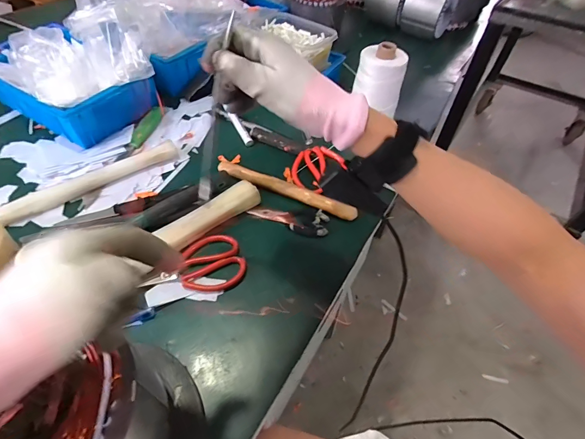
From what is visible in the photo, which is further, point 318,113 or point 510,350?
point 510,350

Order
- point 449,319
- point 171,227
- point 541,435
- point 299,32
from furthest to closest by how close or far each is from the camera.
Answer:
point 449,319 → point 541,435 → point 299,32 → point 171,227

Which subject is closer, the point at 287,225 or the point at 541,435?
the point at 287,225

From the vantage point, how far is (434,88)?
41.57 inches

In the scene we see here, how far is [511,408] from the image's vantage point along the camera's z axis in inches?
41.80

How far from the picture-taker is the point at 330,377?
1.085m

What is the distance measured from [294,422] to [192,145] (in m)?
0.836

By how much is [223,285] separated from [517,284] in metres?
0.336

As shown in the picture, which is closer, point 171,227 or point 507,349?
point 171,227

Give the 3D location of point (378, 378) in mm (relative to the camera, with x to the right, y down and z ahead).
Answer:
(261, 483, 1028)

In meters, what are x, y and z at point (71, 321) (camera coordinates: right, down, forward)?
(-0.106, 0.049, 0.162)

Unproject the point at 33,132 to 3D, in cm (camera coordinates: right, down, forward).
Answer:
(-48.9, -16.5, 63.8)

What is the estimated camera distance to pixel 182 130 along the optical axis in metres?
0.659

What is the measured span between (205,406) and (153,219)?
25.2 centimetres

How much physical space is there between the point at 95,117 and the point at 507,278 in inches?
26.20

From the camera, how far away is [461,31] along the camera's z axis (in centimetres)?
98.2

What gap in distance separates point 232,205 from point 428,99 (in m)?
0.892

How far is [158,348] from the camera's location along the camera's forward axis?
0.397 m

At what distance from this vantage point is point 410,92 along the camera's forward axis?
115.6cm

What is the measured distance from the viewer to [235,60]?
0.285m

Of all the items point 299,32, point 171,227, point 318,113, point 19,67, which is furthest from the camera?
point 299,32

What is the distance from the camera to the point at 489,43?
95.0cm

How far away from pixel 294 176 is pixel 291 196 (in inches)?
1.89
